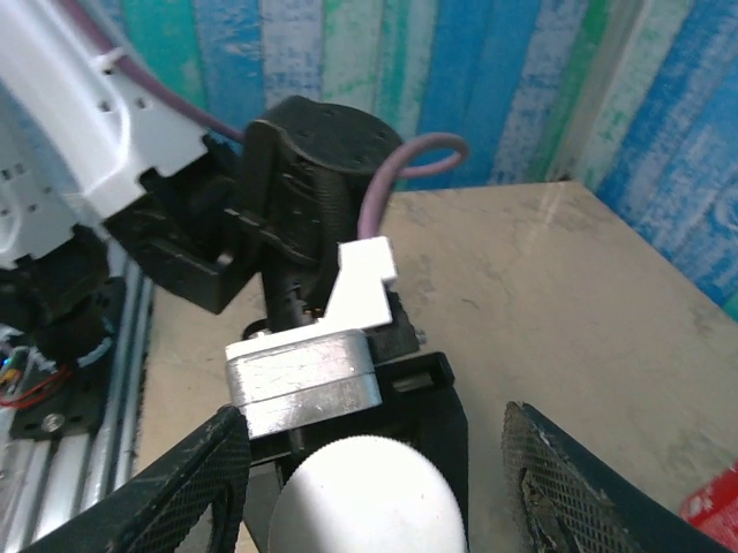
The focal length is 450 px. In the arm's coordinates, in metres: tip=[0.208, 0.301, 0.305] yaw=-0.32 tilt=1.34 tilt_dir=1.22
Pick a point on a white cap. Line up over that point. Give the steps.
White cap: at (369, 497)
Where the gripper would land: (374, 434)
Error right in the picture ≈ 0.000 m
Error up in the picture ≈ -0.012 m
Picture right, in the arm's axes = (cos(yaw), sin(yaw)) = (cos(-0.32), sin(-0.32)) = (0.949, -0.315)
Picture up, in the arm's axes = (-sin(yaw), cos(yaw)) = (0.315, 0.949)
Move = error right · picture right + error up · picture up = 0.000 · (0.949, -0.315) + (-0.012) · (0.315, 0.949) = (-0.004, -0.011) m
Target = tip + move = (0.208, 0.301) + (-0.004, -0.011) = (0.204, 0.290) m
Length of the move = √((-0.004)² + (-0.011)²) = 0.012 m
Already lined up (within 0.02 m)? 0.012 < 0.02, so yes
